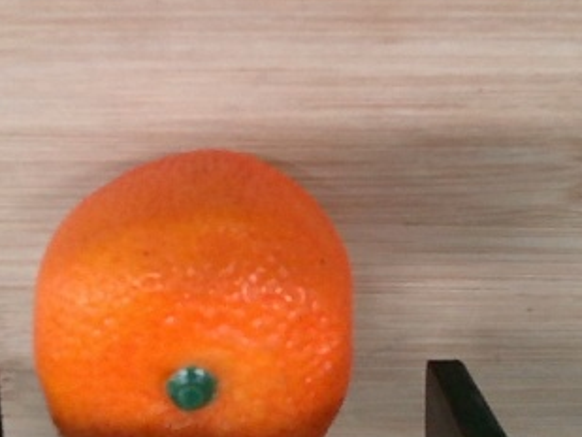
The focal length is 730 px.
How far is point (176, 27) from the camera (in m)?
0.173
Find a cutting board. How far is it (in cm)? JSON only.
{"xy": [564, 130], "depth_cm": 17.3}
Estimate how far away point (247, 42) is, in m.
0.173
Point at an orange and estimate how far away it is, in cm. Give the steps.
Location: (194, 294)
Endpoints: (34, 322), (351, 322)
Size in the image = 351 - 34 = 317 px
True size: about 6.1 cm
Distance = focal length * true size / size in the image = 730 * 6.1 / 317 = 14.0 cm
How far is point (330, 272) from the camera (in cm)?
14.3
